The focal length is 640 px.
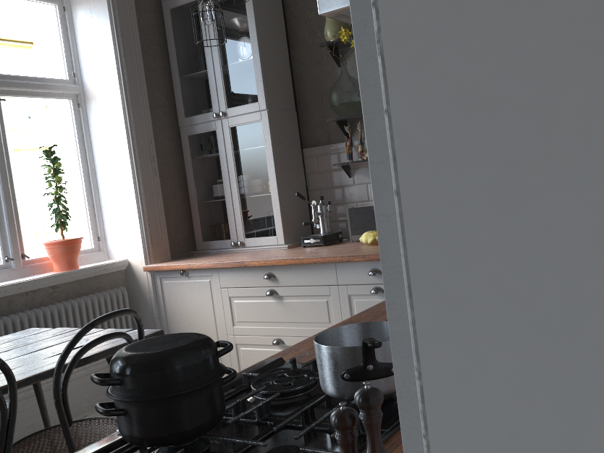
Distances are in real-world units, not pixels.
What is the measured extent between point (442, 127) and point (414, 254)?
91 millimetres

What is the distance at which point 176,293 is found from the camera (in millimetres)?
4286

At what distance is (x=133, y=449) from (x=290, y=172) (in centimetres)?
341

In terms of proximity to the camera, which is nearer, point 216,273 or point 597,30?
point 597,30

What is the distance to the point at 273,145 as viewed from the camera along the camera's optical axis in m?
4.26

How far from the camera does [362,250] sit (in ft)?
11.9

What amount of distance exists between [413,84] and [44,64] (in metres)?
8.92

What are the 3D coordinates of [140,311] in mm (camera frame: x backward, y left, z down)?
(-4514, 1120, 590)

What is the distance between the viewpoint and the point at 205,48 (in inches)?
176

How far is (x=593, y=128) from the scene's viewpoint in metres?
0.38

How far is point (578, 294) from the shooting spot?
1.29 ft

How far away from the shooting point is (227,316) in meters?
4.05

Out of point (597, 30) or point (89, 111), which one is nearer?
point (597, 30)

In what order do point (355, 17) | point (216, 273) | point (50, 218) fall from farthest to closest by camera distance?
point (50, 218), point (216, 273), point (355, 17)

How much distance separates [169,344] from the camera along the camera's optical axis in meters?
1.02

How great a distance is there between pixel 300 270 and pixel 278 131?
1.10 meters

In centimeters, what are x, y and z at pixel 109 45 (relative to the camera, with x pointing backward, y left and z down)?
(-435, 128, -121)

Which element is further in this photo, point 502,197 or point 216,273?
point 216,273

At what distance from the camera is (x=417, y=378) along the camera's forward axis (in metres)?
0.47

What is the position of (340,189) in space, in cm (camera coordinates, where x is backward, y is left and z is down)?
(-442, -27, -26)

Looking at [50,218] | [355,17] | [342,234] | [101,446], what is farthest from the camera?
[50,218]

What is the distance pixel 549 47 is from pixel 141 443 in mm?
836

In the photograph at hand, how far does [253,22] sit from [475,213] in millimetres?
4040
